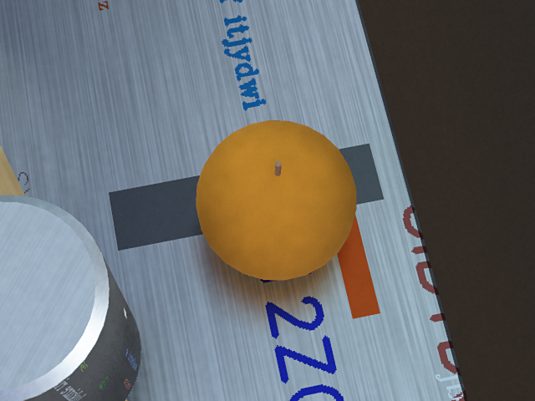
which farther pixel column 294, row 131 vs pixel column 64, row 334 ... Pixel column 294, row 131.
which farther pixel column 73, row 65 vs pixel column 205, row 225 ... Pixel column 73, row 65.
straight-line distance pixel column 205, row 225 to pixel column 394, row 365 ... 10.6 cm.
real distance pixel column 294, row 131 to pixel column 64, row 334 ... 13.6 cm.
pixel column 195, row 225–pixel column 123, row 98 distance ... 7.4 cm.
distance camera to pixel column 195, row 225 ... 46.2 cm.
